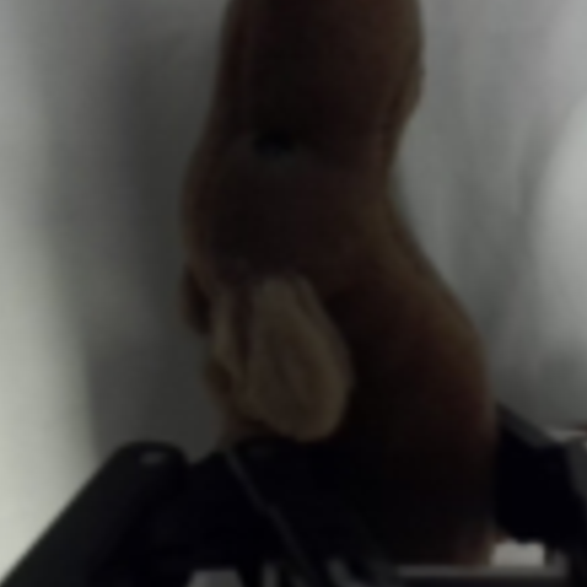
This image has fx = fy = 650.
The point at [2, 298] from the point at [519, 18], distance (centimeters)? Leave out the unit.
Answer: 14.1
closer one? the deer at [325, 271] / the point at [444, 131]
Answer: deer at [325, 271]
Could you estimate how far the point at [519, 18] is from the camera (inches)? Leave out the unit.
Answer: 6.3
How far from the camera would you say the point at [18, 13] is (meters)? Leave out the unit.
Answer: 0.145
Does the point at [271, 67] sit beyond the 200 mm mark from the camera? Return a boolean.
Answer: false
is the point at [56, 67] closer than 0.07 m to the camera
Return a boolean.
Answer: false
